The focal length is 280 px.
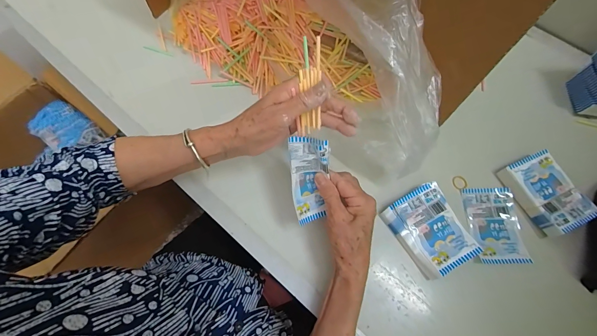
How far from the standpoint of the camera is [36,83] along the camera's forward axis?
618 millimetres

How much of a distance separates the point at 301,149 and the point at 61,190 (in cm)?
25.0

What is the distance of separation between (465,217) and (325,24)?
0.377 metres

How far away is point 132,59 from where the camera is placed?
0.501m

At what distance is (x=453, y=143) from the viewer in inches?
17.48

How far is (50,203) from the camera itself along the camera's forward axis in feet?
0.893

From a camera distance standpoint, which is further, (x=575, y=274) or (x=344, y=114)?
(x=575, y=274)

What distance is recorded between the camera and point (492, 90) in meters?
0.482

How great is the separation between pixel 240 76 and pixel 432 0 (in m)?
0.296

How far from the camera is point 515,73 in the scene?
1.604ft

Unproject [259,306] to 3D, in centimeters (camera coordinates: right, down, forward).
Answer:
(-5.8, 20.5, 42.2)

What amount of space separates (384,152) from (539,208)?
219 millimetres

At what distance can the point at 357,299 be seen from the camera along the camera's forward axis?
30.9 cm

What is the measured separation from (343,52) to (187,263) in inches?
16.83

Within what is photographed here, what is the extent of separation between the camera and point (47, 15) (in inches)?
21.31

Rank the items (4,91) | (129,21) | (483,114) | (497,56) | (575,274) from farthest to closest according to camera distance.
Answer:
(4,91), (129,21), (483,114), (575,274), (497,56)

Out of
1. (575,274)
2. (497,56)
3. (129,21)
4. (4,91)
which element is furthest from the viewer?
(4,91)

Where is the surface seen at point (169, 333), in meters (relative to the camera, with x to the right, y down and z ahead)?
(-0.126, 0.161, 0.277)

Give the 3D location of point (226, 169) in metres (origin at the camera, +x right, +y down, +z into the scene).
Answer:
(-0.109, 0.003, 0.427)

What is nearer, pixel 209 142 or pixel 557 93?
pixel 209 142

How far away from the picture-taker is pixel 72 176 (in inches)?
12.01

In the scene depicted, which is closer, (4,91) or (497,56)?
(497,56)
